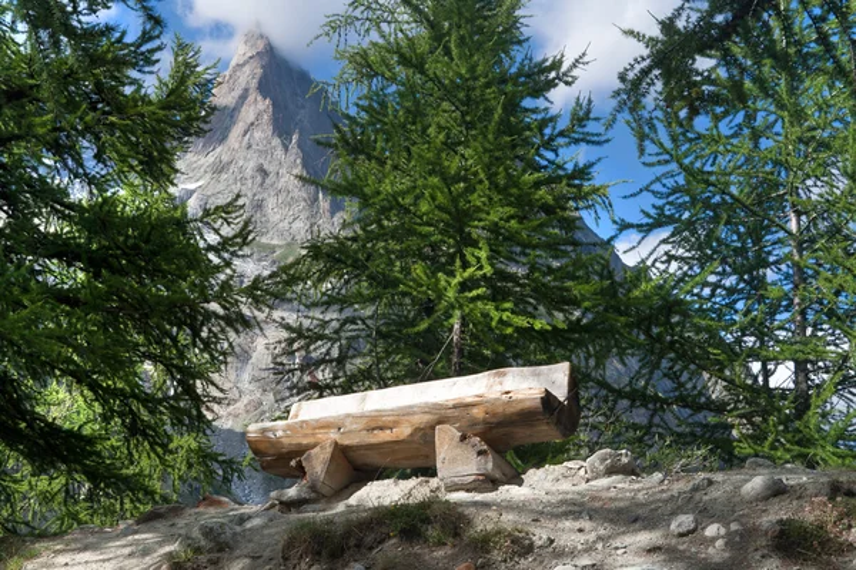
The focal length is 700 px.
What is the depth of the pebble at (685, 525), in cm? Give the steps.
Opposite edges: (669, 525), (697, 525)
Physical size: about 18.5 cm
Size in pixels = 697 - 669 = 28 px
Distance = focal length * physical size / size in pixels = 700 * 18.5 / 28 = 462.5 cm
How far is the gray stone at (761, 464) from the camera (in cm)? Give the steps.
Opposite edges: (744, 464), (775, 464)
Physical size: about 27.5 cm
Size in pixels = 775 - 744 = 31 px
Distance = focal length * physical size / size in pixels = 700 * 27.5 / 31 = 621.0 cm
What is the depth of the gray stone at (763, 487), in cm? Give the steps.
Opposite edges: (740, 490), (787, 486)
Physical size: about 32.2 cm
Size in pixels = sqrt((787 - 740)^2 + (490 - 486)^2) = 47 px
Distance = focal length * physical size / size in pixels = 700 * 32.2 / 47 = 479.6 cm
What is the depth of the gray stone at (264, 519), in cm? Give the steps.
Opposite edges: (241, 526), (280, 513)
Physical size: about 36.4 cm
Size in pixels = sqrt((280 - 241)^2 + (526 - 513)^2) = 41 px
Distance = focal length * physical size / size in pixels = 700 * 36.4 / 41 = 621.5 cm
